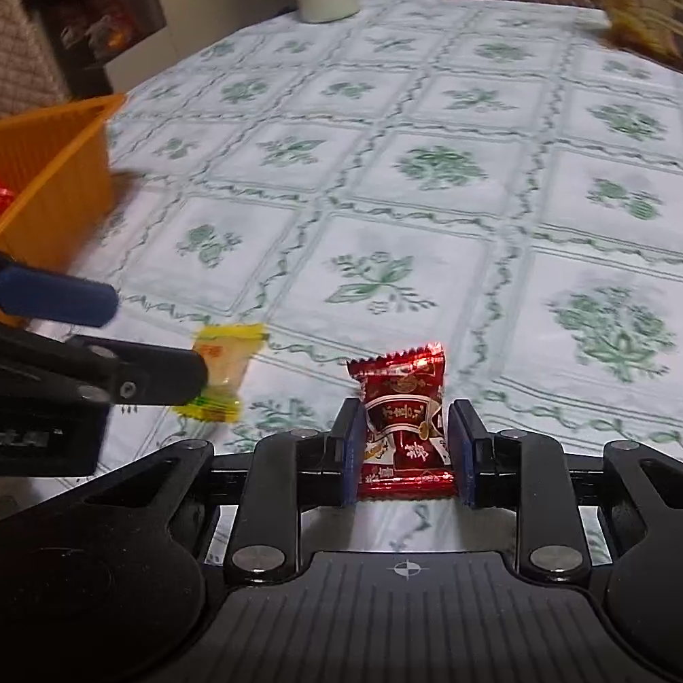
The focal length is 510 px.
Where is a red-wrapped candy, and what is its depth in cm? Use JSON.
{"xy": [404, 431], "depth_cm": 14.1}
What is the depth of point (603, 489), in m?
0.08
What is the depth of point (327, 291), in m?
0.22
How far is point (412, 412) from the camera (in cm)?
14.2
